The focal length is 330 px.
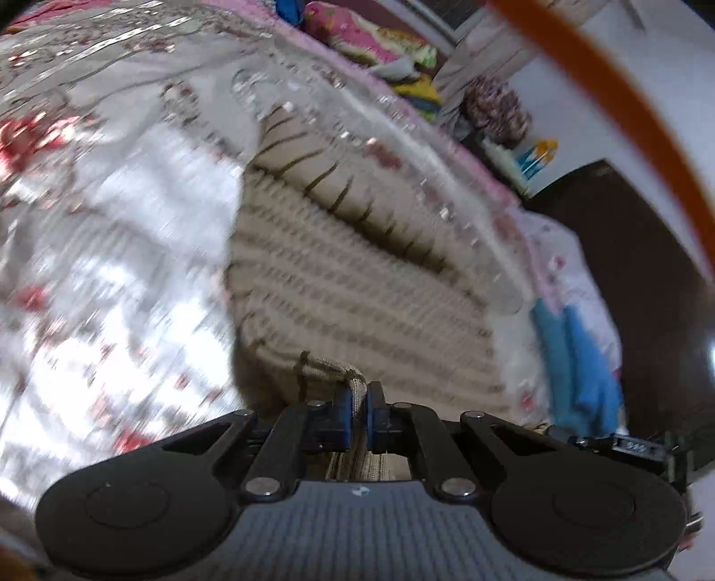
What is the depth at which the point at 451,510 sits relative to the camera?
5.2 centimetres

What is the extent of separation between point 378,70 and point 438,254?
148.8 centimetres

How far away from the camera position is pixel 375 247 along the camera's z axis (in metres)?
0.354

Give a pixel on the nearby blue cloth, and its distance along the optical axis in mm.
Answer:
(577, 358), 540 mm

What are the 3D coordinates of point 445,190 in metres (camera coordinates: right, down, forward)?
(0.202, -0.281, 0.734)

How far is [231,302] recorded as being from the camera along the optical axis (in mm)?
216

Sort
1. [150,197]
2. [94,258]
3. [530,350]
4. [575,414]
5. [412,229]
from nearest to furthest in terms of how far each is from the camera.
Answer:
[94,258] < [150,197] < [412,229] < [575,414] < [530,350]

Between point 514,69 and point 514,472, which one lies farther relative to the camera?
point 514,69

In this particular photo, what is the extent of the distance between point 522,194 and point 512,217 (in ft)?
2.011

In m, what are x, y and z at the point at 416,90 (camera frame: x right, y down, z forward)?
(0.321, -1.240, 1.575)

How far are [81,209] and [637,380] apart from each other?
1.376 meters

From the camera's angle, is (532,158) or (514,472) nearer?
(514,472)

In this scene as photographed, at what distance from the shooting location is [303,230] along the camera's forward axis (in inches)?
11.18

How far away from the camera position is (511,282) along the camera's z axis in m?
0.746

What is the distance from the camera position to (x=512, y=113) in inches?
65.51

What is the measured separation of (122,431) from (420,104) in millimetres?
2004

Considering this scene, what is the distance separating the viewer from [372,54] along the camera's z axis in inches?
52.73

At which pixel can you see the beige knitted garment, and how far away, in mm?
(353,286), 296 mm

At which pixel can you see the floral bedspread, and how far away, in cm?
(112, 277), 16.6 cm

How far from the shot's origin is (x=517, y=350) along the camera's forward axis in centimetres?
52.8
